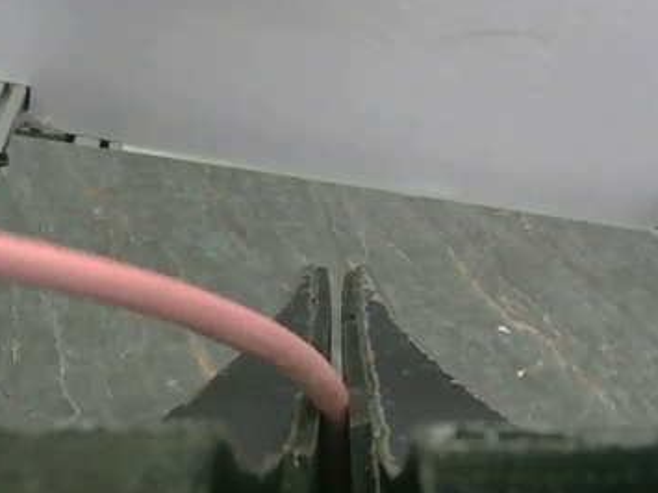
[INFO] estimated 3D distance, the point at 13,360 to the point at 232,430: 16.6 inches
[INFO] dist the point at 340,260 to the point at 306,89: 8.2 inches
[INFO] the point at 251,13 range from camera: 27.9 inches
[INFO] the point at 341,2–the point at 251,13 distance: 3.3 inches
[INFO] the point at 13,360 or the point at 341,2 farther away: the point at 341,2
[INFO] measured depth of the point at 306,89: 29.8 inches
